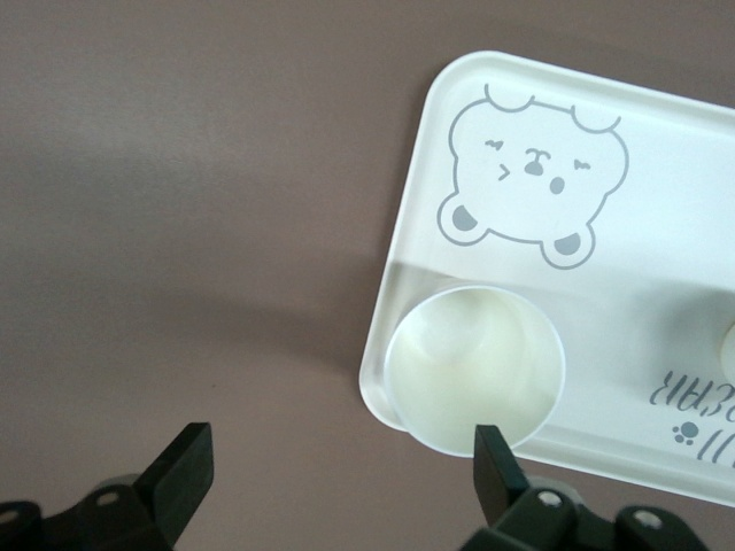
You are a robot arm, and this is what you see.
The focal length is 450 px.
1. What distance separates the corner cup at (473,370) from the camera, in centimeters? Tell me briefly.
From where the picture was taken, the corner cup at (473,370) is about 26.7 centimeters away.
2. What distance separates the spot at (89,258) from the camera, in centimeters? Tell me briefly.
From where the picture was taken, the spot at (89,258) is about 27.2 centimeters away.
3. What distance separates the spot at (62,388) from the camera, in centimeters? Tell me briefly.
From where the picture was taken, the spot at (62,388) is about 28.6 centimeters away.
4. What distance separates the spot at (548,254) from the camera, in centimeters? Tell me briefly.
From where the picture was taken, the spot at (548,254) is about 26.0 centimeters away.
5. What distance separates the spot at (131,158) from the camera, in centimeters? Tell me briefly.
From where the picture was taken, the spot at (131,158) is about 26.2 centimeters away.
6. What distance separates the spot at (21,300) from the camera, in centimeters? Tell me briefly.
From where the picture was taken, the spot at (21,300) is about 27.8 centimeters away.
